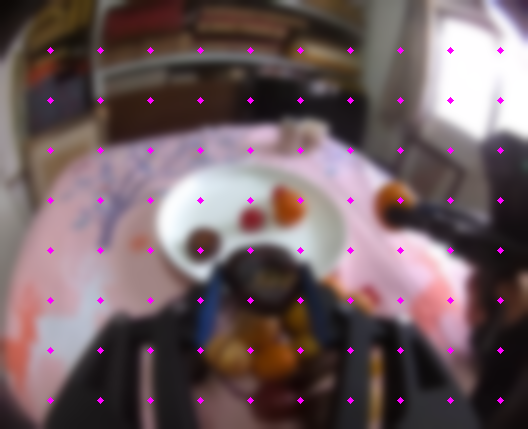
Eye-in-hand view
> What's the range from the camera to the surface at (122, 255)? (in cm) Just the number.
22.2
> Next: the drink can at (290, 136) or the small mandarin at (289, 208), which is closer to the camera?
small mandarin
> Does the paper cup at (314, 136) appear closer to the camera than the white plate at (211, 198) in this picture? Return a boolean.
False
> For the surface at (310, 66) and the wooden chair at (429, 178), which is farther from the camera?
surface at (310, 66)
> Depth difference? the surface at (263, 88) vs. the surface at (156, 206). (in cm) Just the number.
70.2
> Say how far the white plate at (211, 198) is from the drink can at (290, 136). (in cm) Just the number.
27.4
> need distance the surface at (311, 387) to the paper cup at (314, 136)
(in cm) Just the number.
51.4
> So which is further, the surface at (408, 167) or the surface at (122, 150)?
surface at (408, 167)
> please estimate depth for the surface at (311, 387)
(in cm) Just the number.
11.4
